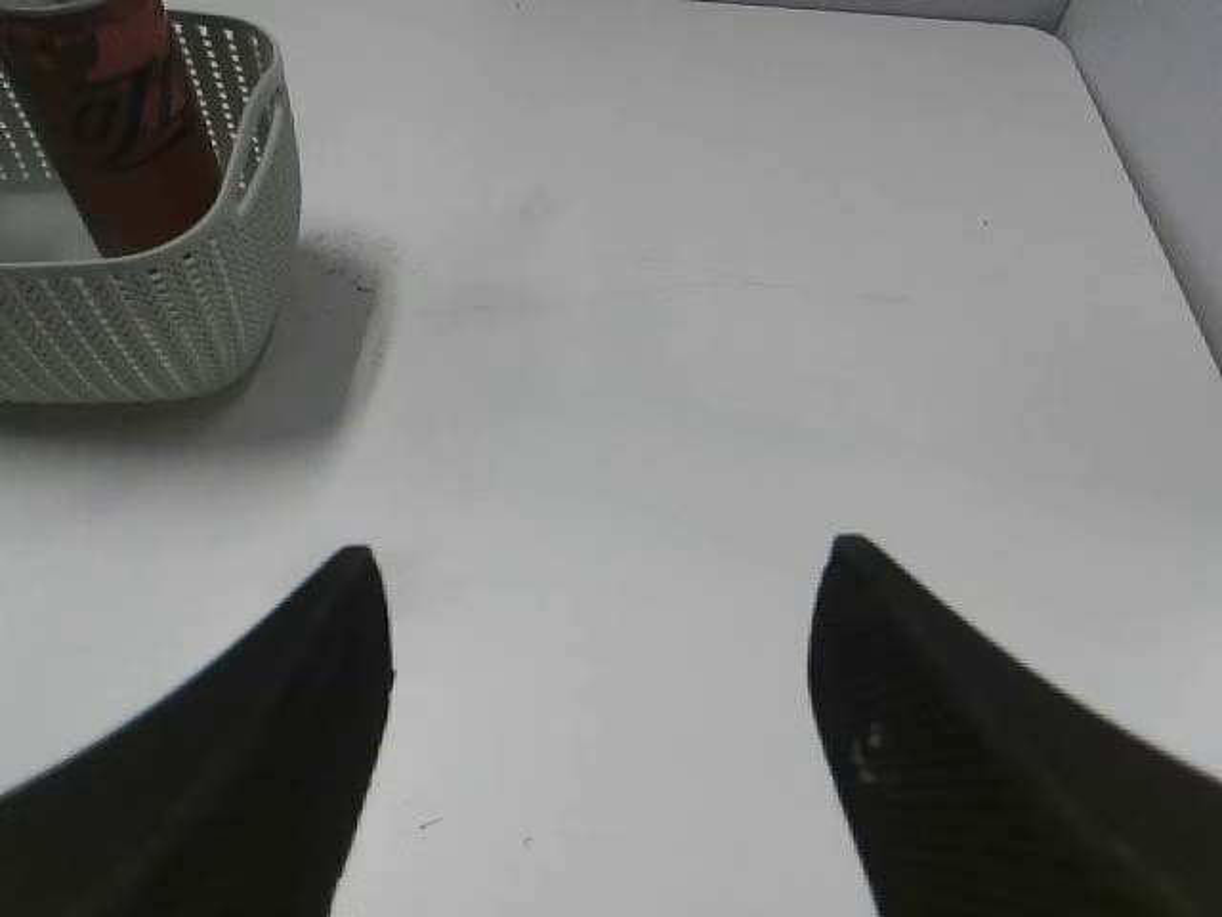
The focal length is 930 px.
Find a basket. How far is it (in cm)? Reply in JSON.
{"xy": [155, 287], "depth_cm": 30.6}
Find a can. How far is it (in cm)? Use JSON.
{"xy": [121, 134], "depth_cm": 31.8}
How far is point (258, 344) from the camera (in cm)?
37.1
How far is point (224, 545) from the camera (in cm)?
35.2
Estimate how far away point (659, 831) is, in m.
0.30
